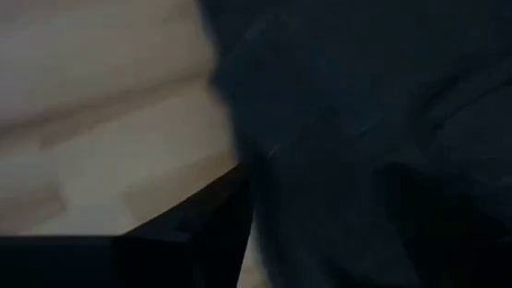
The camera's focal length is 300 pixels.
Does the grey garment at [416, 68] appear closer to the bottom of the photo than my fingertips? no
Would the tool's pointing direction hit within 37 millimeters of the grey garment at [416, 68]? no
